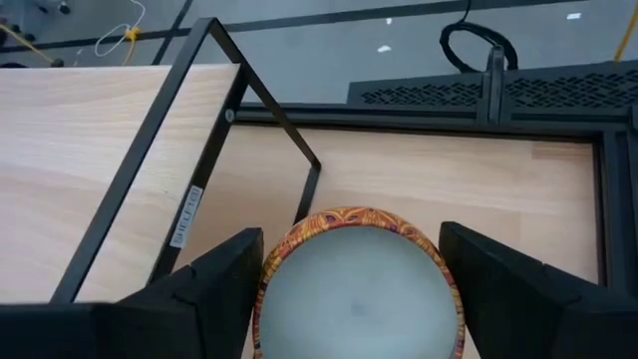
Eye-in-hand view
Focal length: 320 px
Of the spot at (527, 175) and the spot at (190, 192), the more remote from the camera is the spot at (527, 175).
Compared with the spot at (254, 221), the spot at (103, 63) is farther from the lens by 75.0 inches.
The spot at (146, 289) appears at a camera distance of 2.5 inches.
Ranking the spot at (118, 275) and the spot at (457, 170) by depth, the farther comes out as the spot at (457, 170).
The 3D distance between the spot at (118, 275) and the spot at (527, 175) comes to 11.4 inches.
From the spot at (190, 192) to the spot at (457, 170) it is 8.5 inches.
